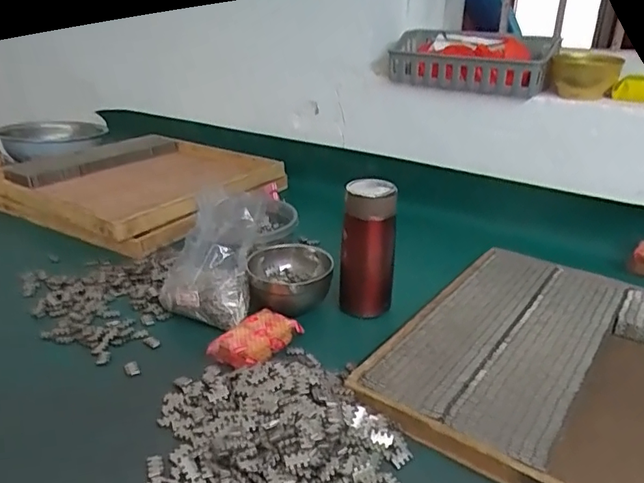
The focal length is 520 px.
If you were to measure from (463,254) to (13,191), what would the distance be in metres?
0.81

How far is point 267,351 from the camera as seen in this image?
554 mm

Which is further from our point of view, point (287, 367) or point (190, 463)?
point (287, 367)

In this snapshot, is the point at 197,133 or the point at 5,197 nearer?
the point at 5,197

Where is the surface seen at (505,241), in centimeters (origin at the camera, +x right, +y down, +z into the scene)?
(31.6, 0.1, 89.8)

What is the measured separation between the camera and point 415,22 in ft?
3.34

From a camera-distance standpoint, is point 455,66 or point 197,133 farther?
point 197,133

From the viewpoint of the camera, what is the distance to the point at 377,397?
48.6 cm

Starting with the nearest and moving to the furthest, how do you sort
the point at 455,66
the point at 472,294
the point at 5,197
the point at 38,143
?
the point at 472,294 < the point at 455,66 < the point at 5,197 < the point at 38,143

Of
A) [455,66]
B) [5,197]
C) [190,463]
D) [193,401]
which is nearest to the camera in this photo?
[190,463]

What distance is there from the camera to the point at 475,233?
3.030 ft

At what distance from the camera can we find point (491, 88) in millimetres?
820

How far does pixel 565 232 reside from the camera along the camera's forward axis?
33.45 inches

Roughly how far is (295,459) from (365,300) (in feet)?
0.84

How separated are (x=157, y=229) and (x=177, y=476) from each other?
1.544 ft

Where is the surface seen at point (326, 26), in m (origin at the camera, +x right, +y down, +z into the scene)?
(0.006, -0.324, 0.787)

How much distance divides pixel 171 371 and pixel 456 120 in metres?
0.61

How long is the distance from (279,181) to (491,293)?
1.768ft

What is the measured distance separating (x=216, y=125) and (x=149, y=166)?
0.19 m

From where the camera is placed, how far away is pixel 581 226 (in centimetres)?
83.4

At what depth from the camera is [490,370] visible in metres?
0.52

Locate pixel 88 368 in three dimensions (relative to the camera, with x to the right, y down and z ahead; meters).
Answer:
(-0.249, 0.135, 0.558)

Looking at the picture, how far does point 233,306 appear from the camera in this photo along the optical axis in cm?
61.0
